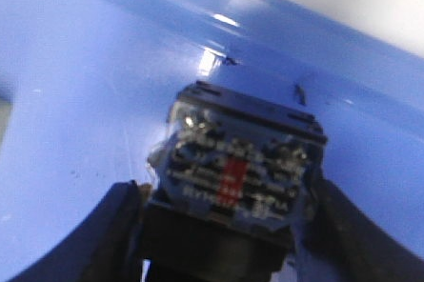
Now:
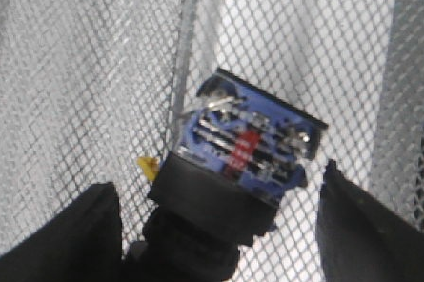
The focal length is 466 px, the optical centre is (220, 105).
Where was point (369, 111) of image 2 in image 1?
out of view
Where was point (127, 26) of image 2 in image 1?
out of view
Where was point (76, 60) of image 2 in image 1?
out of view
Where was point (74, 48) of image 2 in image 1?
out of view
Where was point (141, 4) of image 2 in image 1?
out of view
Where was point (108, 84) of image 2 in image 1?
out of view
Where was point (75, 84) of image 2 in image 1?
out of view
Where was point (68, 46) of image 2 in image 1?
out of view
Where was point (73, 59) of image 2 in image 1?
out of view
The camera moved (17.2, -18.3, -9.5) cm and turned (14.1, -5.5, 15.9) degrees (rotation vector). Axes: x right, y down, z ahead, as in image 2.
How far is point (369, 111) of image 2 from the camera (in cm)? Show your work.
Match in image 1: out of view, so can't triangulate
Depth ≈ 23.5 cm
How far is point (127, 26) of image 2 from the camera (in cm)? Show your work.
Match in image 1: out of view, so can't triangulate
Depth ≈ 25.1 cm
